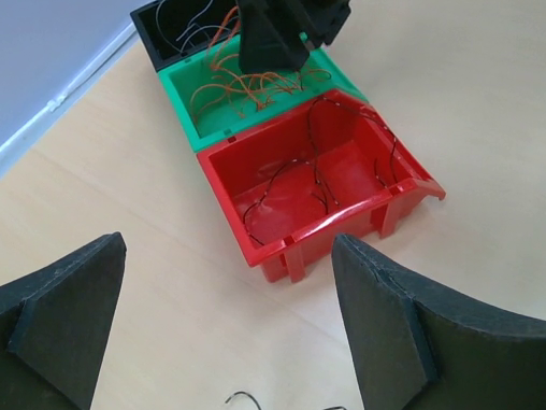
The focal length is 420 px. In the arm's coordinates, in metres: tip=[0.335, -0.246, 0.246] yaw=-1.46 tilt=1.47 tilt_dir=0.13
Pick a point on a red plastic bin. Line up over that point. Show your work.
Red plastic bin: at (287, 208)
Spot straight below the gripper: (296, 370)
Error right in the picture ≈ 0.002 m
Error up in the picture ≈ 0.149 m
Picture right, in the arm's axes = (cos(yaw), sin(yaw)) = (cos(-1.46), sin(-1.46)) = (0.111, -0.994)
Picture up, in the arm's axes = (-sin(yaw), cos(yaw)) = (0.994, 0.111)
Move = error right × picture right + error up × picture up = 0.002 × (0.111, -0.994) + 0.149 × (0.994, 0.111) = (0.148, 0.015) m
Goal = tip + move = (0.335, -0.246) + (0.148, 0.015) = (0.483, -0.231) m
Length of the move = √(0.148² + 0.015²) = 0.149 m
Lined up before the move (within 0.02 m)? 0.149 ≥ 0.02, so no
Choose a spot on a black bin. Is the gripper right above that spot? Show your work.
Black bin: at (184, 3)
Spot straight below the gripper: (296, 370)
Error right in the picture ≈ -0.098 m
Error up in the picture ≈ 0.403 m
Picture right, in the arm's axes = (cos(yaw), sin(yaw)) = (cos(-1.46), sin(-1.46)) = (0.111, -0.994)
Picture up, in the arm's axes = (-sin(yaw), cos(yaw)) = (0.994, 0.111)
Move = error right × picture right + error up × picture up = -0.098 × (0.111, -0.994) + 0.403 × (0.994, 0.111) = (0.390, 0.142) m
Goal = tip + move = (0.335, -0.246) + (0.390, 0.142) = (0.725, -0.104) m
Length of the move = √(0.390² + 0.142²) = 0.415 m
Lined up (within 0.02 m)? 0.415 ≥ 0.02, so no
